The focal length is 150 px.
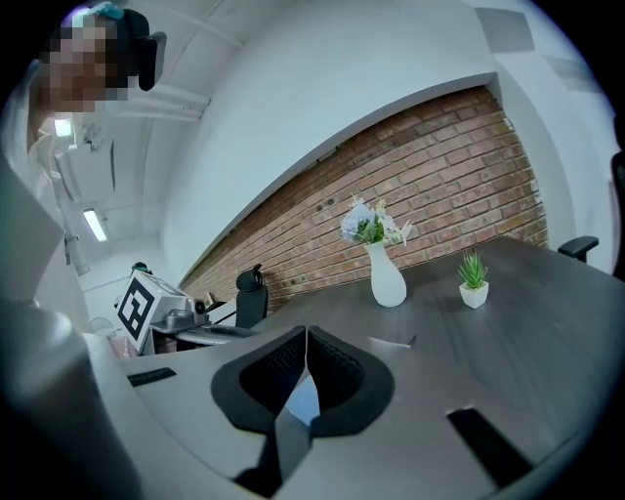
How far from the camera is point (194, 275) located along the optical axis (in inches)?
84.79

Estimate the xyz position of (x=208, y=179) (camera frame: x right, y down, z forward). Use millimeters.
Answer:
(-883, -670, 1071)

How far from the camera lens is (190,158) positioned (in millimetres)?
1196

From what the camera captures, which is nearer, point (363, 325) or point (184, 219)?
point (363, 325)

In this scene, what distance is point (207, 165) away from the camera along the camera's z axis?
3.430ft

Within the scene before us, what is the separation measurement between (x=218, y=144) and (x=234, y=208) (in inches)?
24.00

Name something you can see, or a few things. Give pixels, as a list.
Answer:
- book [301,399]

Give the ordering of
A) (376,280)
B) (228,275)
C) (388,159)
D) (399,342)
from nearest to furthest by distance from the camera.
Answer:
1. (399,342)
2. (376,280)
3. (388,159)
4. (228,275)

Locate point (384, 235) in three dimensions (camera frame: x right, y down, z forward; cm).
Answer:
(19.7, -5.0, 35.9)

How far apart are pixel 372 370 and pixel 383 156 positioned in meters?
0.800

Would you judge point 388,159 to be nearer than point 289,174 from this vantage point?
Yes

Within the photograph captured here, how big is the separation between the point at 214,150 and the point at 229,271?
3.800 ft

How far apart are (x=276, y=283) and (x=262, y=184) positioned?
0.709 meters

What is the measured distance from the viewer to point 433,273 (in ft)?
1.481

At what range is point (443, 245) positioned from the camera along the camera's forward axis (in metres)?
0.528

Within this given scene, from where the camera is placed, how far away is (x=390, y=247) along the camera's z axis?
0.659m

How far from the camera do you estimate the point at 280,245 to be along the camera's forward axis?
3.295 ft

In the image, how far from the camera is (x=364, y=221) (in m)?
0.340
